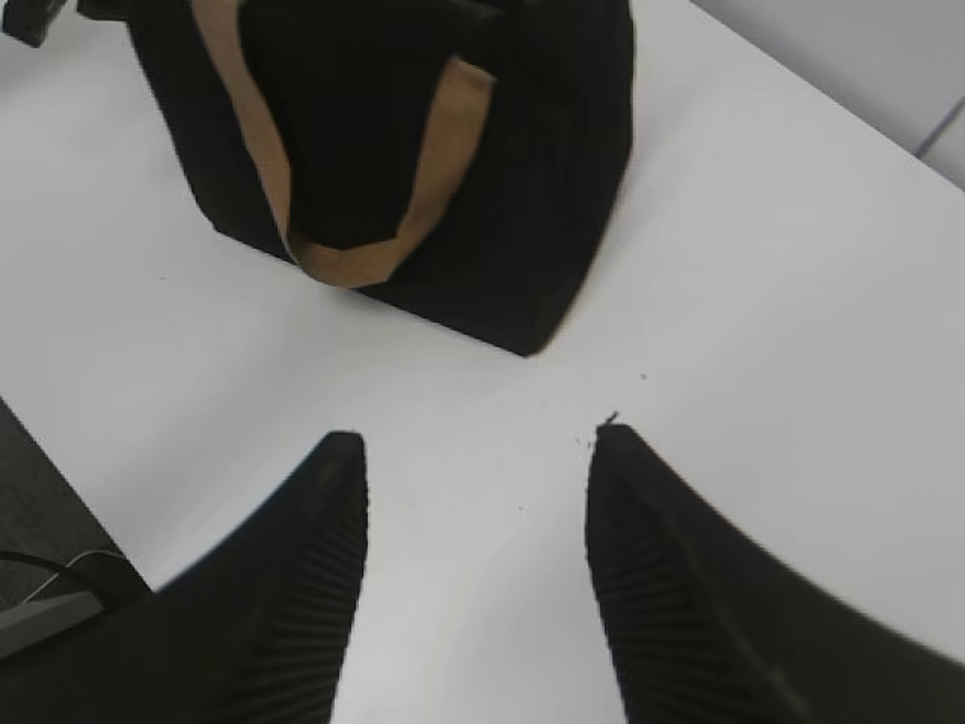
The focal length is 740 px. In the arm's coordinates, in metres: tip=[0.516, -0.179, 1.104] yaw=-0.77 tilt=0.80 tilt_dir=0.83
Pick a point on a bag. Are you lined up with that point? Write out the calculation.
Bag: at (439, 151)
Spot straight below the gripper: (481, 588)
Gap right in the image ≈ -0.020 m
Gap up in the image ≈ 0.203 m
Image right, in the arm's axes = (cos(yaw), sin(yaw)) = (cos(-0.77), sin(-0.77)) = (0.718, -0.696)
Image up, in the arm's axes = (-sin(yaw), cos(yaw)) = (0.696, 0.718)
Move = gap right × image right + gap up × image up = -0.020 × (0.718, -0.696) + 0.203 × (0.696, 0.718) = (0.127, 0.160) m
Target = tip + move = (0.516, -0.179) + (0.127, 0.160) = (0.643, -0.019) m
Distance to move = √(0.127² + 0.160²) = 0.204 m
Lined up (within 0.02 m)? 0.204 ≥ 0.02, so no
